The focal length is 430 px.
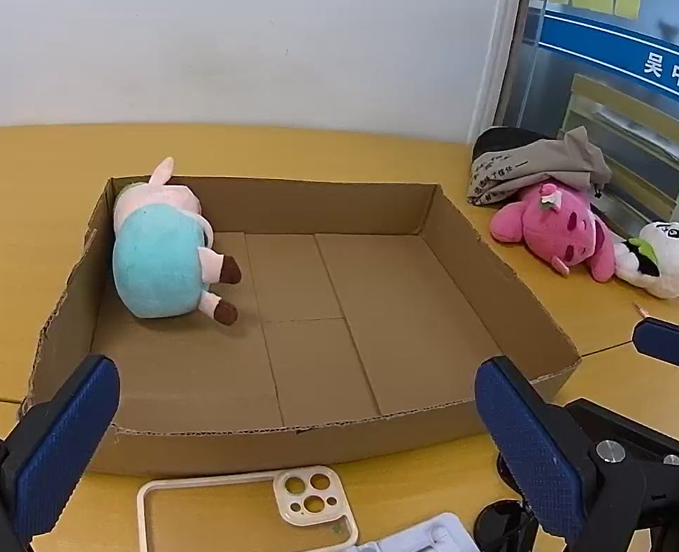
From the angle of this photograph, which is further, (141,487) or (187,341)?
(187,341)

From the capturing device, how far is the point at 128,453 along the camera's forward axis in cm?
23.5

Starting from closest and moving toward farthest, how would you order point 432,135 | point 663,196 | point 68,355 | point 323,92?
point 68,355 < point 663,196 < point 323,92 < point 432,135

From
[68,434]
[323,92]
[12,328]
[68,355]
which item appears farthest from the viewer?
[323,92]

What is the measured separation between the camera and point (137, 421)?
30.2 centimetres

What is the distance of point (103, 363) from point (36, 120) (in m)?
1.04

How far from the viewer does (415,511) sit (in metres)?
0.29

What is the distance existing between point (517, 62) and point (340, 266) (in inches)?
36.59

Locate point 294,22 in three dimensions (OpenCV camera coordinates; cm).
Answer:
(-9.4, -57.8, 85.4)

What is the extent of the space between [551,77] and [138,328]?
1149 mm

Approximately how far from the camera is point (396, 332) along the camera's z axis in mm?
455

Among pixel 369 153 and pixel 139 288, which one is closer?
pixel 139 288

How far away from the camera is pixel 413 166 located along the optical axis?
2.993 feet

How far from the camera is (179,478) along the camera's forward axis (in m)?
0.28

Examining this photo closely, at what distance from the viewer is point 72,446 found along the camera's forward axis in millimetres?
76

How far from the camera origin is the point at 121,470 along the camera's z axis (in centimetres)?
25.6

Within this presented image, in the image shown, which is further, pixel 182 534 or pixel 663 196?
pixel 663 196

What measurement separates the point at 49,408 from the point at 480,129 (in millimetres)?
1275

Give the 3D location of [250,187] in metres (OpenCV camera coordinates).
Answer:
(-0.109, -0.108, 0.513)

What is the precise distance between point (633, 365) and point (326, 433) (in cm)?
45.4

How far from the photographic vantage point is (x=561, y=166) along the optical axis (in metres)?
0.69

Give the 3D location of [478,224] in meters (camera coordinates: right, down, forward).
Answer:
(0.247, -0.087, 0.729)

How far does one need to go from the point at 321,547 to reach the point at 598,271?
24.19 inches
